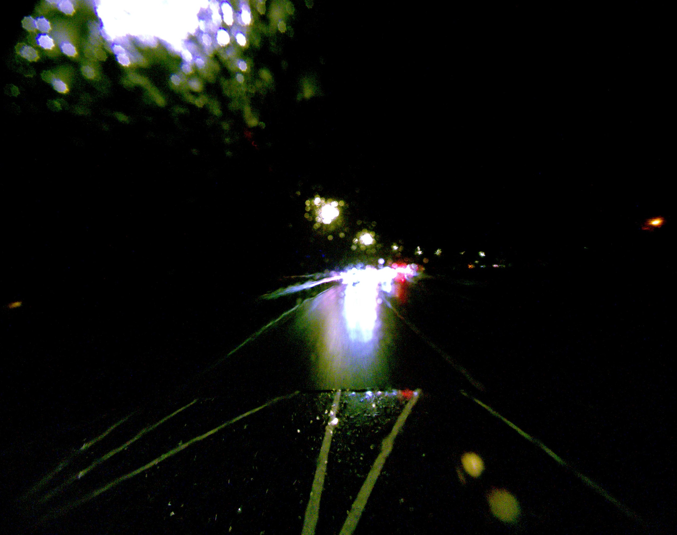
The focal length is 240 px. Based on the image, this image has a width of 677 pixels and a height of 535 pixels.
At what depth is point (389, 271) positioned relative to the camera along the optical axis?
5756cm

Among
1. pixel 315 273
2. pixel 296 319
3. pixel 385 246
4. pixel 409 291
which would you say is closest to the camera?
pixel 385 246

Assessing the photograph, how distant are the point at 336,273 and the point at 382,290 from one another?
22.6 meters

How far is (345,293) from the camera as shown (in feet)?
51.6

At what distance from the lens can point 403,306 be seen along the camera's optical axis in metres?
9.93

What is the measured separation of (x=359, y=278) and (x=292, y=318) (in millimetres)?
16481

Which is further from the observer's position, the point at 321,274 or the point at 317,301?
the point at 321,274

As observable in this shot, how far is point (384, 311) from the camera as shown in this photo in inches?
359

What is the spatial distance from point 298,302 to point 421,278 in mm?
16580

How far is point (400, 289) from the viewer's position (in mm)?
17121

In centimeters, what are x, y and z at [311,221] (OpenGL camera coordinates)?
(-349, 604, -2982)

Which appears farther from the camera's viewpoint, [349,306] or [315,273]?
[315,273]

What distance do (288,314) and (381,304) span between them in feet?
13.9

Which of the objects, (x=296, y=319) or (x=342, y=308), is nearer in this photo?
(x=296, y=319)

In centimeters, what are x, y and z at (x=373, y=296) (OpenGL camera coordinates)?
(191, -150, -1364)

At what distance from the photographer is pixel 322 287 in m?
19.5

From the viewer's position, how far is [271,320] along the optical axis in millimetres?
7659

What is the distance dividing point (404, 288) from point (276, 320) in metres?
12.3

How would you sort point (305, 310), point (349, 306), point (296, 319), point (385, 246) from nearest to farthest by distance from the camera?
point (385, 246)
point (296, 319)
point (305, 310)
point (349, 306)

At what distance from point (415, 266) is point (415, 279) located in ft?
159

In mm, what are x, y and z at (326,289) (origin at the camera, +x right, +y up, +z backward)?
(-1012, -1503, -18435)

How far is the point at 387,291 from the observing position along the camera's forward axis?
15982mm

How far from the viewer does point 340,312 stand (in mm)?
9080
